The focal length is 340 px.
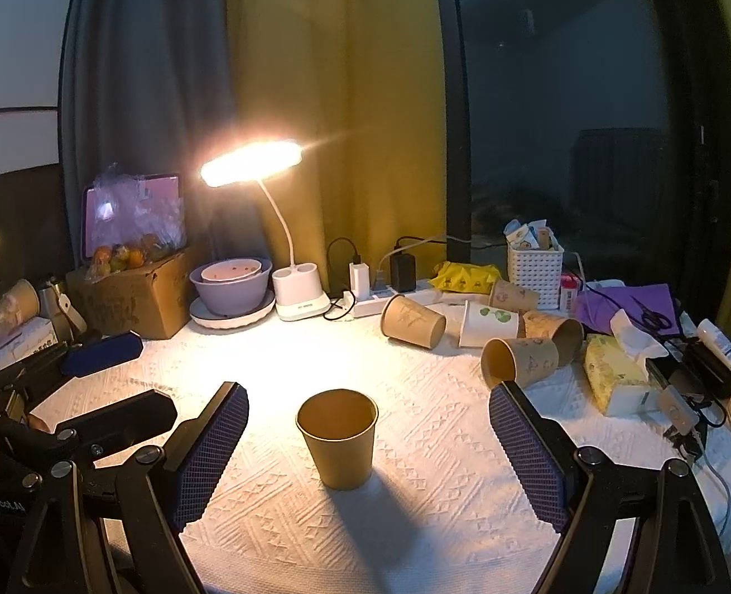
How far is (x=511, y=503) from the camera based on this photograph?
245 millimetres

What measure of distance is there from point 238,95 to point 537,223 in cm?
60.8

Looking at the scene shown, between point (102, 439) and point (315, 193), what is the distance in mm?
569

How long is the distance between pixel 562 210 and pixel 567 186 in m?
0.061

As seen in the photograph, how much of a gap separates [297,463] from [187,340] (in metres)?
0.350

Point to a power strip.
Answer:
(378, 303)

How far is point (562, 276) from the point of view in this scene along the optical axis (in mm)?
574

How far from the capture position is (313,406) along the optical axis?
0.298m

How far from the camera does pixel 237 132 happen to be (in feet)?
1.815

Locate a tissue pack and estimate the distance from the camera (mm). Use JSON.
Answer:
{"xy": [615, 378], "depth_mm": 308}

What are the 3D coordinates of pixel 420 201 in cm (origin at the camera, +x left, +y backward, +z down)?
(-10.1, -61.5, -17.7)

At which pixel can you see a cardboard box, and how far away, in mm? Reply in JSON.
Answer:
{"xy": [130, 295], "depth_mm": 512}

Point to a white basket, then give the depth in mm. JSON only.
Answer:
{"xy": [535, 269], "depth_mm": 560}

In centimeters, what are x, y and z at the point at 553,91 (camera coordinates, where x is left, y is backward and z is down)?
(-44.9, -62.3, -48.7)

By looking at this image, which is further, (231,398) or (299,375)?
(299,375)

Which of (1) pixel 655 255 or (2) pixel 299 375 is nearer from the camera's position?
(2) pixel 299 375

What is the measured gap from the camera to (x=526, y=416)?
0.086m

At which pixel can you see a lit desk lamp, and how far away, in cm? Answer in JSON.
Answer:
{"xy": [250, 160], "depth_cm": 45.8}

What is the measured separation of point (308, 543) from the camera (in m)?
0.229

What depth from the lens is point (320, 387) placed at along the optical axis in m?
0.438

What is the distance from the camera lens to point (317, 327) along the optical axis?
0.597 metres

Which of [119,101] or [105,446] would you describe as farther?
[119,101]
